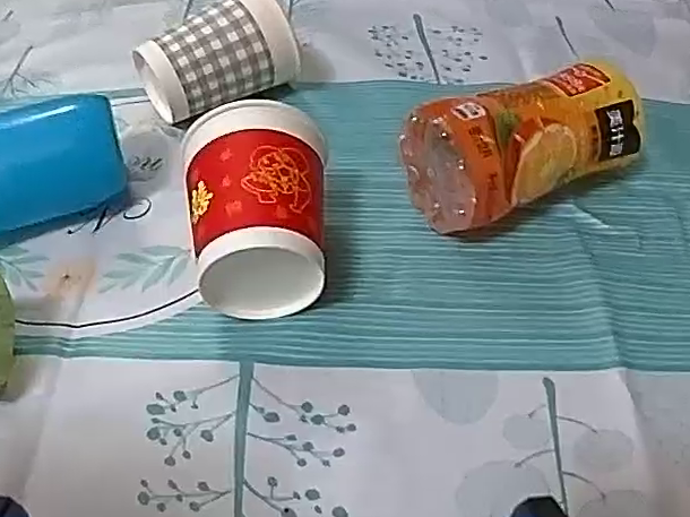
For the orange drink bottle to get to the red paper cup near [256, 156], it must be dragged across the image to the left.
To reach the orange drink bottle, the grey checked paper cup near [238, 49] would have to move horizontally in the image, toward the right.
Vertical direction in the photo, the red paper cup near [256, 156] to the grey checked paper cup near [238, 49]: up.
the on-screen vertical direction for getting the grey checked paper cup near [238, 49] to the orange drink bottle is down
